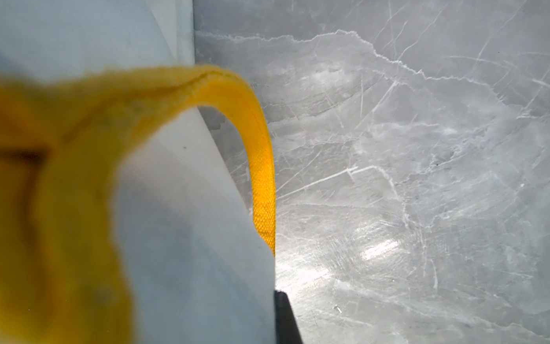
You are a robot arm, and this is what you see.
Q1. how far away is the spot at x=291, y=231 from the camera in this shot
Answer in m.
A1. 0.241 metres

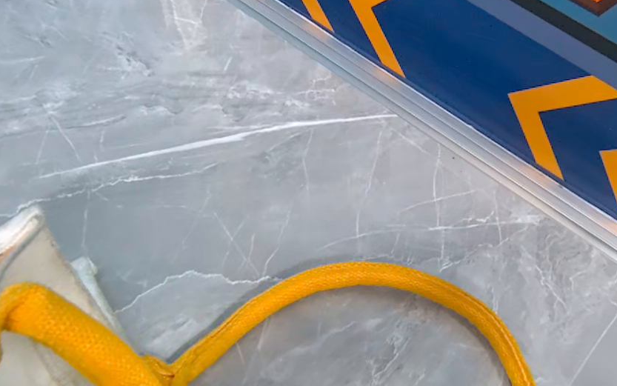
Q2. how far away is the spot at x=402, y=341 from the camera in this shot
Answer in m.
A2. 0.271 metres

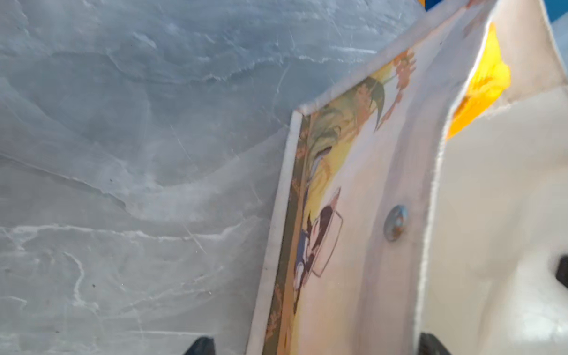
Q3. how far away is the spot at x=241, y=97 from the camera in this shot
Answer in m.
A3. 0.347 metres

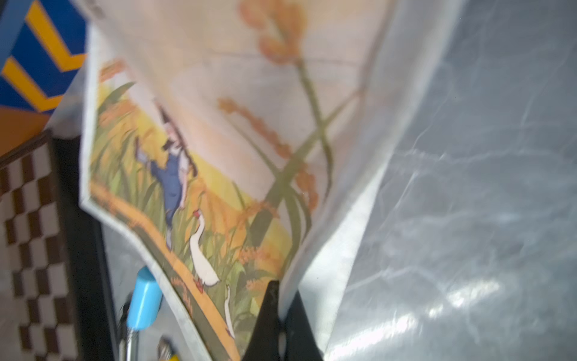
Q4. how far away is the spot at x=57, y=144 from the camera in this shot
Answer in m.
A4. 0.275 metres

